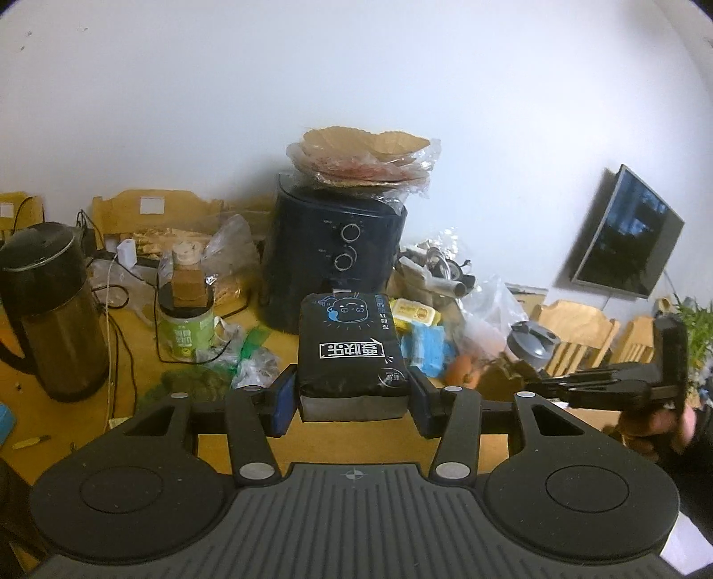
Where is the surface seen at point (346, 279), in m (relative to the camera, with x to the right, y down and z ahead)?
(-0.012, -0.026, 0.559)

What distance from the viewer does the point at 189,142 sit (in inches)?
27.28

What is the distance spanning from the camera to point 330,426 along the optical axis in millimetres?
477

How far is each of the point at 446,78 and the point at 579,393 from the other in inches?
32.52

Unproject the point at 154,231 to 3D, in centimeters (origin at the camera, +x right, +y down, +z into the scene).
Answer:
(-48.5, -15.4, 69.0)

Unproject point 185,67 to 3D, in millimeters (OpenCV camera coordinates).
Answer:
(-408, -551, 580)

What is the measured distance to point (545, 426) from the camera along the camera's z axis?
0.252 ft

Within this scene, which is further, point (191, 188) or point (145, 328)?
point (191, 188)

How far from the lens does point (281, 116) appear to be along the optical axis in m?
0.716

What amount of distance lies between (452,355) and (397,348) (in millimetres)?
579

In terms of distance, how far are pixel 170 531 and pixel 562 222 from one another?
1.357m

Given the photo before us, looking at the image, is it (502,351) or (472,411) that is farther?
(502,351)

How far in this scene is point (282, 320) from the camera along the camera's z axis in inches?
23.98

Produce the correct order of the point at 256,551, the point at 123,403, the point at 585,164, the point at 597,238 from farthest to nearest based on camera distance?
the point at 597,238, the point at 585,164, the point at 123,403, the point at 256,551

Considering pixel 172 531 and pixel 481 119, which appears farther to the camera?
pixel 481 119

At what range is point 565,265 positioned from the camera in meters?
1.192

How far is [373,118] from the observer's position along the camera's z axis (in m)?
0.764

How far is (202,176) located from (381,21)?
0.608 meters

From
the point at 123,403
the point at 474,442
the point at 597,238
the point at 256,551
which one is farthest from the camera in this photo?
the point at 597,238

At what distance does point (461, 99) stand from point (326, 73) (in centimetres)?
37.6

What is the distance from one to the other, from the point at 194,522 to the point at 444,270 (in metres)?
0.702

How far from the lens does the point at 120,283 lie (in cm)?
55.5

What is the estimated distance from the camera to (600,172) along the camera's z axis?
3.159 ft
